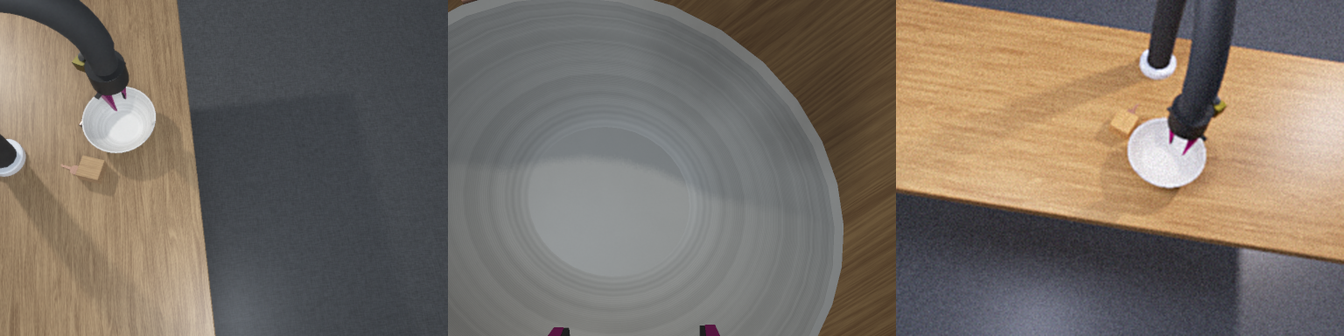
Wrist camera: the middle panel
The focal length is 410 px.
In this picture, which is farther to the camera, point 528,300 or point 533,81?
point 528,300

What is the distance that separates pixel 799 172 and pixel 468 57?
117 mm

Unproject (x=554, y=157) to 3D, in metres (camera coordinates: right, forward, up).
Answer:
(-0.051, 0.179, 0.004)

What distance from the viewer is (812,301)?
0.479 feet

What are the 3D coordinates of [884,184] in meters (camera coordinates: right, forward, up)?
(0.096, 0.184, -0.008)

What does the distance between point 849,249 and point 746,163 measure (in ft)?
0.252

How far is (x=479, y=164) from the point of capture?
0.171 m

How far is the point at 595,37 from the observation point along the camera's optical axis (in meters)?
0.136

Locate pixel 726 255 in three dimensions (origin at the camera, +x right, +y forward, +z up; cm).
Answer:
(2.4, 18.1, -3.9)

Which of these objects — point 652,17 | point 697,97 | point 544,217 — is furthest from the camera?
point 544,217

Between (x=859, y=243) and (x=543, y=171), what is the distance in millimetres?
151

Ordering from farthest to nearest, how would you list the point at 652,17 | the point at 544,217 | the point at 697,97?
the point at 544,217, the point at 697,97, the point at 652,17

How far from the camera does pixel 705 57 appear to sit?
12.9 cm

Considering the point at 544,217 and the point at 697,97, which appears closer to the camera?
the point at 697,97

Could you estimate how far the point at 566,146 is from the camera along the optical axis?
0.581 ft

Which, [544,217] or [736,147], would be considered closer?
[736,147]

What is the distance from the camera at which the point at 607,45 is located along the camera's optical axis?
0.140 m

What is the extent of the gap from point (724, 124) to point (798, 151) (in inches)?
1.30

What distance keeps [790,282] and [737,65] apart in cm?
8.6

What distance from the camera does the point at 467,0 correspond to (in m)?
0.151

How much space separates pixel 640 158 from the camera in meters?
0.178

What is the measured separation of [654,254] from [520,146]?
7.8cm

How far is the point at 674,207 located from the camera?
0.185 meters
